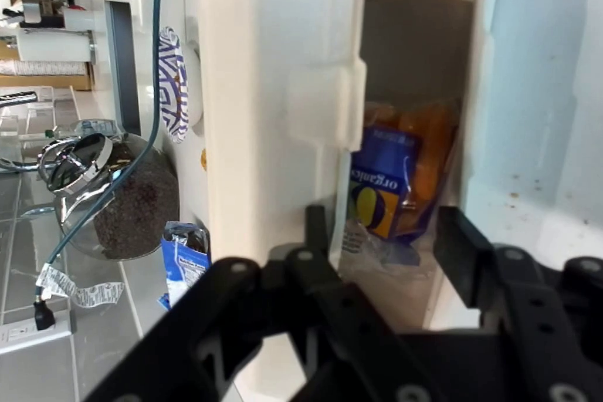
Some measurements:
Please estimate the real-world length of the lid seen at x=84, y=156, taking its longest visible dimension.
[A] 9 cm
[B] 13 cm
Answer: [B]
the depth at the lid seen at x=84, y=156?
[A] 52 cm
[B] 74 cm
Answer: [B]
